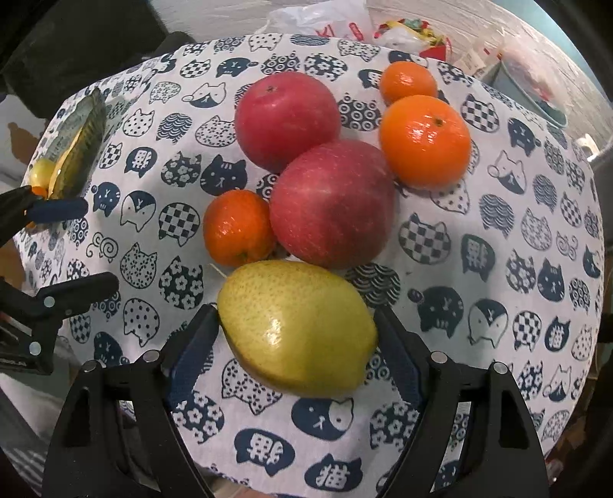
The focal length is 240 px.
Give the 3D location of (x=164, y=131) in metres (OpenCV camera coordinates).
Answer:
(-0.129, -0.113, 0.185)

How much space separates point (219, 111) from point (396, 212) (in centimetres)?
17.9

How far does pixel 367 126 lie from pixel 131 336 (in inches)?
10.08

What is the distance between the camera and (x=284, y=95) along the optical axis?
0.12m

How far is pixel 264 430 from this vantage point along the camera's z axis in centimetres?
11.6

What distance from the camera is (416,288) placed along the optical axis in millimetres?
141

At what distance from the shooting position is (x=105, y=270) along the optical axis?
16.4 cm

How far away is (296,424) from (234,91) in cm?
27.6

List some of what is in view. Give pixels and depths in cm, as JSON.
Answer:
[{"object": "bench", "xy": [497, 230], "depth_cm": 13.7}, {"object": "pear", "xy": [298, 329], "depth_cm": 8.7}]

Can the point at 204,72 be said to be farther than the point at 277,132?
Yes

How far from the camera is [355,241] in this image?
0.10 meters

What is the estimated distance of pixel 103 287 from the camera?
9.9 centimetres

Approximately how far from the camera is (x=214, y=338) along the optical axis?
0.325 ft

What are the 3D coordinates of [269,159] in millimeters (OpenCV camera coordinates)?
(-16, -55, 139)

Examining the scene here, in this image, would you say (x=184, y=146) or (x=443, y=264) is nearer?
(x=443, y=264)

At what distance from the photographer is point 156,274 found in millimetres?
163

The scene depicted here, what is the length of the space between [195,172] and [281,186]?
0.11 meters

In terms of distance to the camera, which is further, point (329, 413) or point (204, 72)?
point (204, 72)
